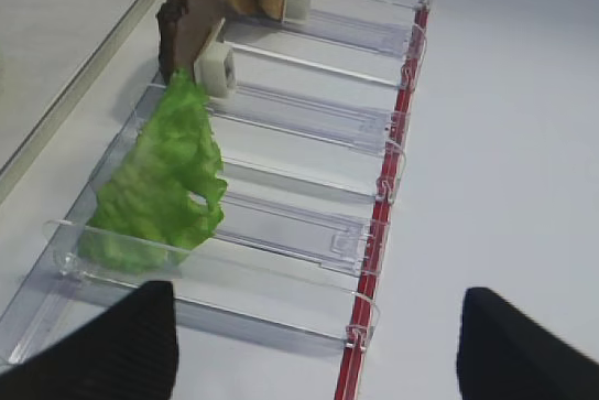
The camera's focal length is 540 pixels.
Seen from the wrist camera, the lettuce located at (148, 203) is offset from the fingertips by 9.3 centimeters to the left.
The remaining forward travel before the fingers are even with the lettuce located at (148, 203) is 16.2 centimeters.
Relative to the camera, the red strip sits at a depth of 29.5 centimeters.
The side-to-side move that centers the gripper on the red strip is 1.6 centimeters to the right.
